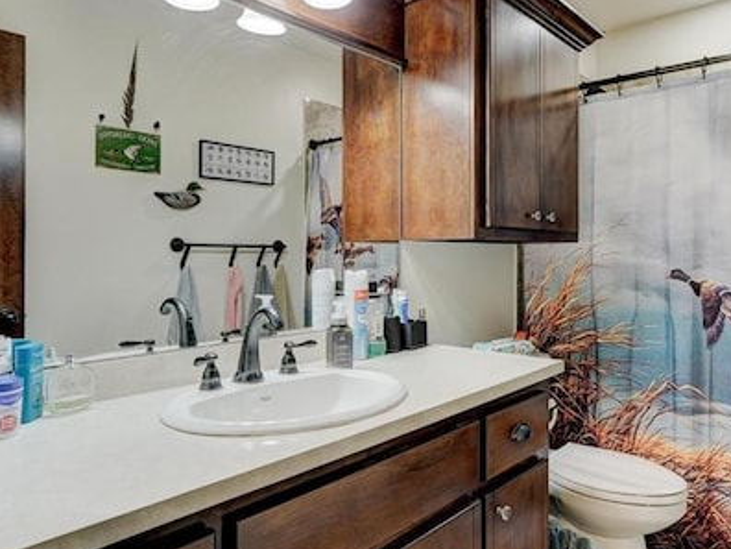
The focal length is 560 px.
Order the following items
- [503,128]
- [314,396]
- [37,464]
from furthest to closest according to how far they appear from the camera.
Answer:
1. [503,128]
2. [314,396]
3. [37,464]

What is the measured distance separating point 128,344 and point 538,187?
51.5 inches

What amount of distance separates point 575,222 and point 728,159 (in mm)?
660

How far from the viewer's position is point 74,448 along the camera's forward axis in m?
0.97

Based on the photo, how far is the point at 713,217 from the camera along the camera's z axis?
209 centimetres

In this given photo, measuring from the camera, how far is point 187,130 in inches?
55.1

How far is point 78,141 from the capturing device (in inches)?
48.7

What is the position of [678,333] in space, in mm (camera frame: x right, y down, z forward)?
(1279, 241, 2179)

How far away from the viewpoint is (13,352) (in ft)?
3.62

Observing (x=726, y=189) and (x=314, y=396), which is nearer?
(x=314, y=396)

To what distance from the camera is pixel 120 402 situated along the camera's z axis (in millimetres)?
1253

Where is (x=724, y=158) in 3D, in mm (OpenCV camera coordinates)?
(1409, -456, 2059)

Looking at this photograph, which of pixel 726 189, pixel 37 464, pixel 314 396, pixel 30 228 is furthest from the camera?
pixel 726 189

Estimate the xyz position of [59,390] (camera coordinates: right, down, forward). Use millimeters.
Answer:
(-583, 224, 1174)

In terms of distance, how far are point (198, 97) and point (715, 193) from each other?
191cm

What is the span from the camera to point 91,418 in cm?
114

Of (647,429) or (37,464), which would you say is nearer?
(37,464)

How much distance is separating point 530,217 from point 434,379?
0.71 m

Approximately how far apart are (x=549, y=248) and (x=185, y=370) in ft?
5.56

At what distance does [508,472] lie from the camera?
1.40 metres

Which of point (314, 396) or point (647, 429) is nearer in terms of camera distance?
point (314, 396)

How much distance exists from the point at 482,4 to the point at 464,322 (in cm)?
114

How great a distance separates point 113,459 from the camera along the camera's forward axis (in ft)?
3.01
